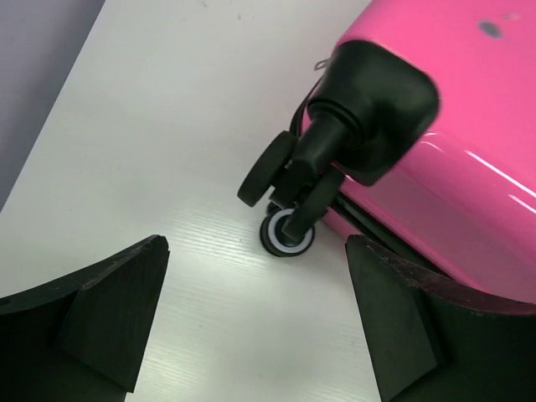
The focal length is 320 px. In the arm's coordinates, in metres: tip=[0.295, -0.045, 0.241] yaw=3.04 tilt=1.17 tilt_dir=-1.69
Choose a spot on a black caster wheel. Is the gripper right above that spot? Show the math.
Black caster wheel: pixel (272, 161)
Spot straight below the gripper: (248, 278)
Gap right in the picture ≈ 0.014 m
Gap up in the picture ≈ 0.061 m
Picture right, in the arm's axes = (cos(yaw), sin(yaw)) = (cos(3.04), sin(3.04)) = (-0.995, 0.101)
Picture up, in the arm's axes = (-sin(yaw), cos(yaw)) = (-0.101, -0.995)
Move = gap right × picture right + gap up × picture up = 0.014 × (-0.995, 0.101) + 0.061 × (-0.101, -0.995) = (-0.020, -0.059) m
New position = tip + move = (0.295, -0.045) + (-0.020, -0.059) = (0.275, -0.104) m
Length of the move = √((-0.020)² + (-0.059)²) = 0.062 m
Lined up (within 0.02 m)? 0.062 ≥ 0.02, so no
